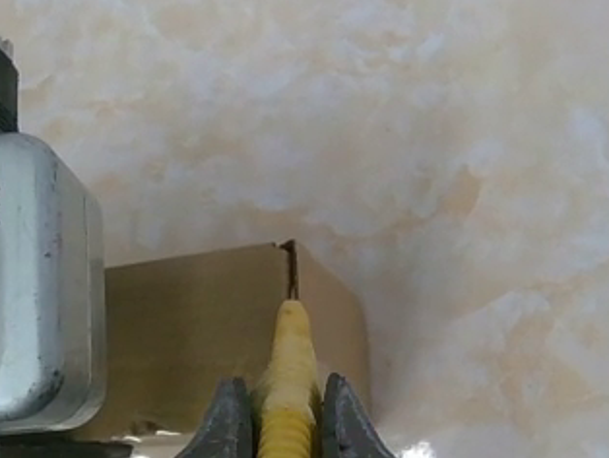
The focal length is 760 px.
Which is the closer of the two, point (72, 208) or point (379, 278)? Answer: Point (72, 208).
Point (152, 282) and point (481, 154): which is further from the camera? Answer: Point (481, 154).
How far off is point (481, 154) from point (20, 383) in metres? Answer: Approx. 0.233 m.
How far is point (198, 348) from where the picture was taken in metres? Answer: Approx. 0.213 m.
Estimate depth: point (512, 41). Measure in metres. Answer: Approx. 0.311 m.
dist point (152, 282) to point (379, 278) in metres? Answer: Approx. 0.107 m.
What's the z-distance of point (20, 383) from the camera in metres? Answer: Approx. 0.101 m.
